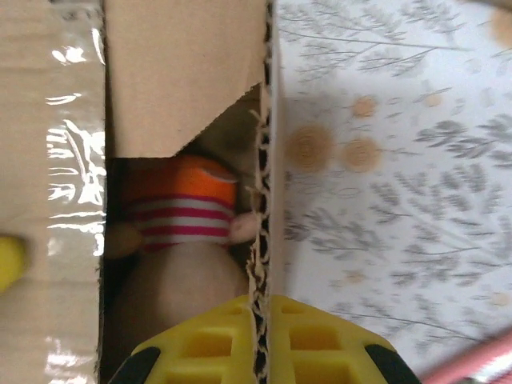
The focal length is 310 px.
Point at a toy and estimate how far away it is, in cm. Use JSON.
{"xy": [11, 246], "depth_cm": 12.0}
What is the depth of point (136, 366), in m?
0.058
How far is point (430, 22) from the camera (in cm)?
23.1
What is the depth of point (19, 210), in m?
0.130
